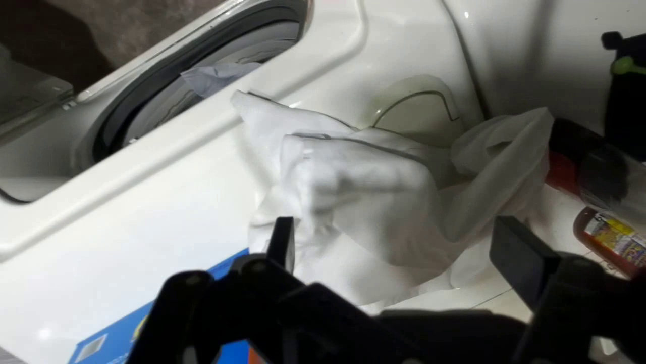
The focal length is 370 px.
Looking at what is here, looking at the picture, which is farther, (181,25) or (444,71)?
(181,25)

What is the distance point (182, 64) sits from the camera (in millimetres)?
845

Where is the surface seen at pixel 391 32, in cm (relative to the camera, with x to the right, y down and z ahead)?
(7.0, -15.9, 39.3)

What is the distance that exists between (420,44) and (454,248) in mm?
215

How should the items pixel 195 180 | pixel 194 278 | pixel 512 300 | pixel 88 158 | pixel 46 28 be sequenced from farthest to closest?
pixel 46 28, pixel 88 158, pixel 512 300, pixel 195 180, pixel 194 278

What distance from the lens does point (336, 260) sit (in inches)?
14.94

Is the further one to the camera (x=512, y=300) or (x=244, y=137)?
(x=512, y=300)

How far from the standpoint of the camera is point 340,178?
0.346 m

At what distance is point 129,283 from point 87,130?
395 mm

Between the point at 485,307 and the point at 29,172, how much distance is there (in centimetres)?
72.5

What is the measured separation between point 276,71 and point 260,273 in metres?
0.347

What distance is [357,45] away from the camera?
40.1cm

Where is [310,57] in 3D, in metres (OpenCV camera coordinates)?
(-0.017, -0.140, 0.414)

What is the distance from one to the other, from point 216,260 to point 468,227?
0.323 meters

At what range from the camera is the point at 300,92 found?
1.344 ft

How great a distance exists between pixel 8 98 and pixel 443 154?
0.740m

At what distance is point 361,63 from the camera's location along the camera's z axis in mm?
403

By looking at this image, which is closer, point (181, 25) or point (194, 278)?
point (194, 278)

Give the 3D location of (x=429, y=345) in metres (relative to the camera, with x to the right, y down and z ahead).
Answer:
(0.024, 0.037, 0.085)

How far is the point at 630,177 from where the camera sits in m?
0.350

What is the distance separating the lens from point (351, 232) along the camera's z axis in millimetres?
357

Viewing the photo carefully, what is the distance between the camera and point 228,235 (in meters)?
0.480

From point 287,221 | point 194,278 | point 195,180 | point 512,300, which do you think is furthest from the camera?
point 512,300
